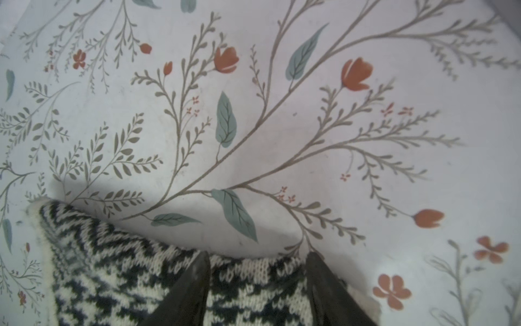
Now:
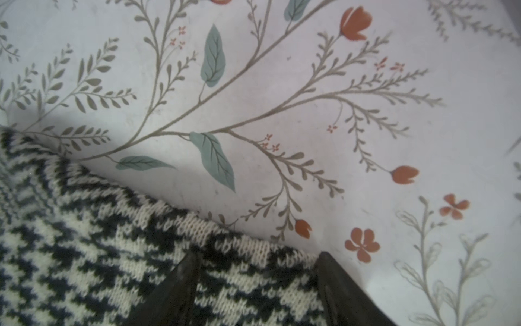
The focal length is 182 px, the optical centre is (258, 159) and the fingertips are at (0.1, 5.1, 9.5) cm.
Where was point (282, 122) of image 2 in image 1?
[295, 175]
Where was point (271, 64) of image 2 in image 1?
[278, 121]
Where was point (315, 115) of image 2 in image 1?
[327, 166]
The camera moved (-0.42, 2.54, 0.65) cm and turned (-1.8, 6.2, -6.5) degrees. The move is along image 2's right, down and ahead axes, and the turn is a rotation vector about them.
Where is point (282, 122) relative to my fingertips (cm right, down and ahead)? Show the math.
Match in image 1: (295, 175)
Lens distortion: small, but non-square pixels can throw off triangulation
Depth by eye ≈ 10.0 cm
Right of the camera = (x − centre x) × depth ÷ focal length = (282 − 258) × 10.0 ÷ 182 = 1.3 cm
Down from the camera = (y − centre y) × depth ÷ focal length = (122 − 159) × 10.0 ÷ 182 = -2.0 cm
From the fingertips = (right, down, depth) − fingertips = (1.3, -2.0, 10.0) − (0.1, 5.1, 9.5) = (1.2, -7.1, 0.5) cm
Would the fingertips close on that exact spot? no
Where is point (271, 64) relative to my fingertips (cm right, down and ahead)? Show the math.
Match in image 1: (278, 121)
Lens distortion: small
Corrected for the turn = (278, 121) rotated by (1.8, -6.2, 6.5) degrees = (263, 117)
Disparity in y = 117 − 64 = 53 px
Pixels from centre = 117 − 159 = -42 px
Depth = (focal length × move down − pixels from centre × move ahead) ÷ disparity = (182 × 2.54 − (-42) × 0.65) ÷ 53 = (462.28 − (-27.3)) ÷ 53 = 489.58 ÷ 53 = 9.2 cm
Right of the camera ≈ 0.7 cm
Down from the camera ≈ -4.5 cm
From the fingertips = (right, down, depth) − fingertips = (0.7, -4.5, 9.2) − (0.1, 5.1, 9.5) = (0.6, -9.6, -0.3) cm
Would the fingertips close on that exact spot? no
